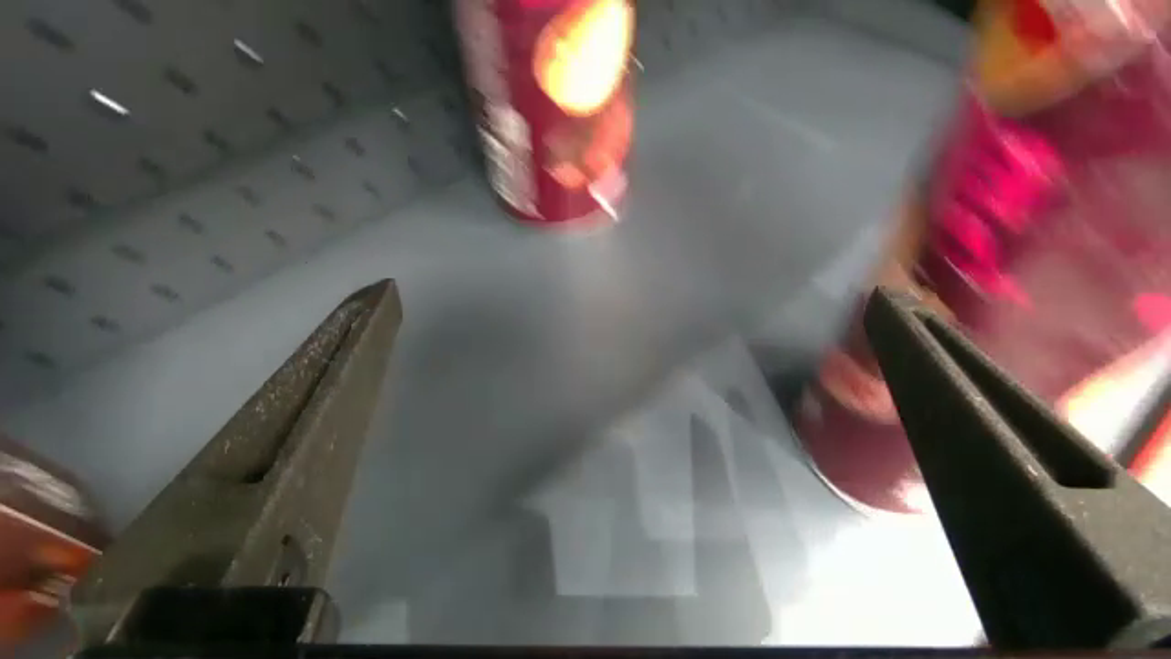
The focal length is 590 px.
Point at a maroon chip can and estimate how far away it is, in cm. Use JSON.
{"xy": [546, 46], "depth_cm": 21.2}
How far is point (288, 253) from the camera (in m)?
0.265
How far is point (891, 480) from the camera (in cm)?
17.2
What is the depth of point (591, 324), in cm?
23.6
